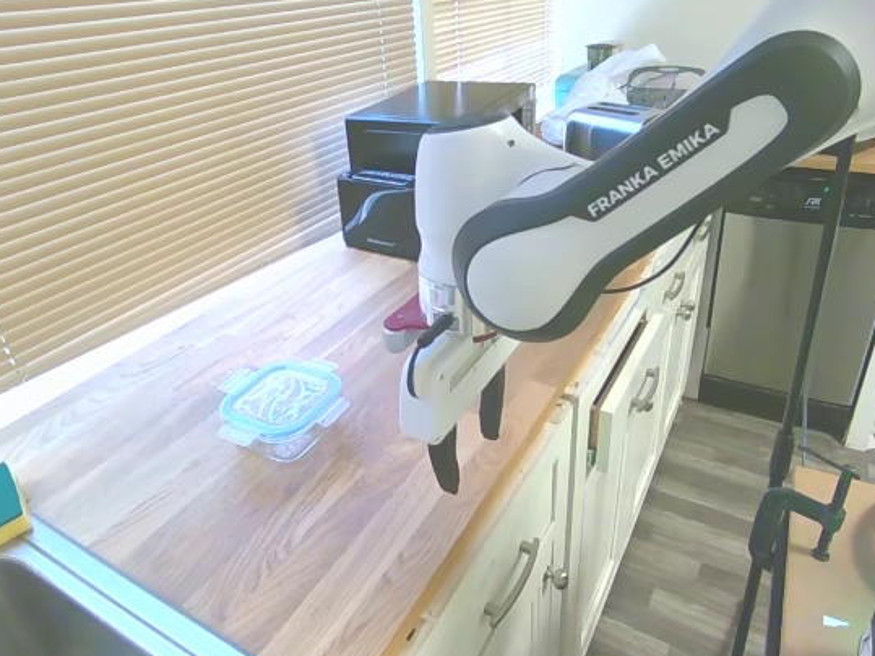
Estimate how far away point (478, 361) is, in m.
0.585
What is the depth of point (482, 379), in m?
0.603
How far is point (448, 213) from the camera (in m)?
0.504
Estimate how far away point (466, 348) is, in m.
0.556
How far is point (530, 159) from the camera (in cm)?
48.8
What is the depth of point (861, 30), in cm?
32.5
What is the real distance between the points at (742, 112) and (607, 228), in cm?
9.2
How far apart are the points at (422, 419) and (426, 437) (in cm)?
1.7
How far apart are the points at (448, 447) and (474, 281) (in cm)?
22.5
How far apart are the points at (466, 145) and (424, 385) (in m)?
0.193
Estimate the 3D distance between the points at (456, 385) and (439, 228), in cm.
14.0
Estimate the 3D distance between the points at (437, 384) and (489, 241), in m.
0.160
